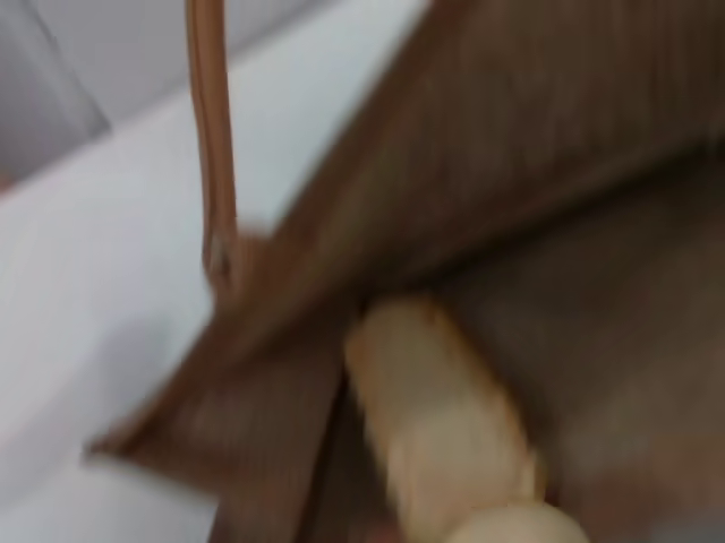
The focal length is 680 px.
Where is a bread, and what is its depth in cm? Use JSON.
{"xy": [454, 455], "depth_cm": 28.8}
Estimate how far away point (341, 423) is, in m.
0.357
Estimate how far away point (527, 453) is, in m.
0.284
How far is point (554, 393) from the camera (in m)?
0.328
